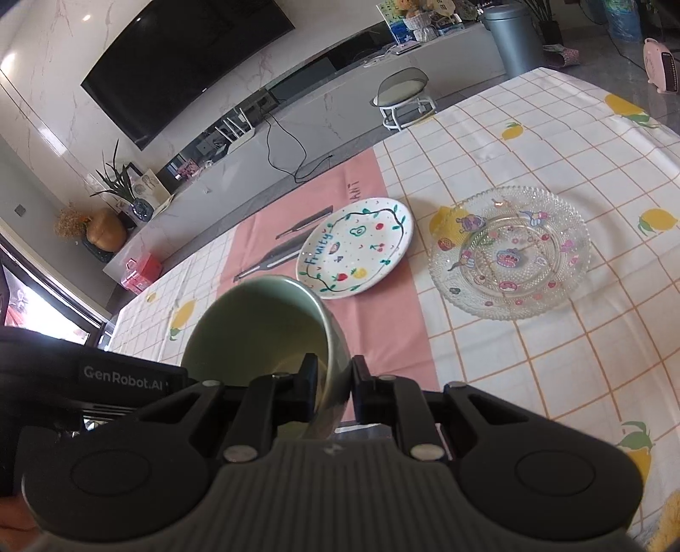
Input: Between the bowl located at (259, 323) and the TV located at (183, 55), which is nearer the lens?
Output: the bowl
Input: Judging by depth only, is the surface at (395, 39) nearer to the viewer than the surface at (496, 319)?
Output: no
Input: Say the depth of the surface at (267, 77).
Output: 1.50 m
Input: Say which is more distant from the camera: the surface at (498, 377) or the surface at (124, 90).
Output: the surface at (124, 90)
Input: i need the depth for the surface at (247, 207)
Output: 1.77 m
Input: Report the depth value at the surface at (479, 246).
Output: 0.27 m
